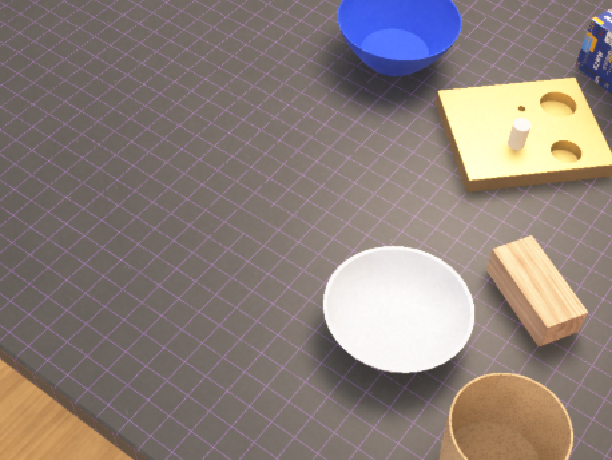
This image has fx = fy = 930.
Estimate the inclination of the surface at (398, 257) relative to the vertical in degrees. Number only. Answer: 31
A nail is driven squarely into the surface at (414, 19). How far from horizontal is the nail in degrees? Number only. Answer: 37
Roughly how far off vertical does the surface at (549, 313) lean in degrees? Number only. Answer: 90
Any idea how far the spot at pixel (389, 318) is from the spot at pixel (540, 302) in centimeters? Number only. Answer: 11.8
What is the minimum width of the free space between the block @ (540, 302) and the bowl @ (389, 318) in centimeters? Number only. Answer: 3.7
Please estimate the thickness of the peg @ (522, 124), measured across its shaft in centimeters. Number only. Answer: 1.6
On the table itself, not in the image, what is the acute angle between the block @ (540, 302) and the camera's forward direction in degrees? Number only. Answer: 27
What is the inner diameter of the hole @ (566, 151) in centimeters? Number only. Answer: 2.8
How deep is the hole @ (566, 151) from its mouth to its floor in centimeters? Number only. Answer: 1.2
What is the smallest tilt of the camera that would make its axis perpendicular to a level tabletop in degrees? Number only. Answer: 39
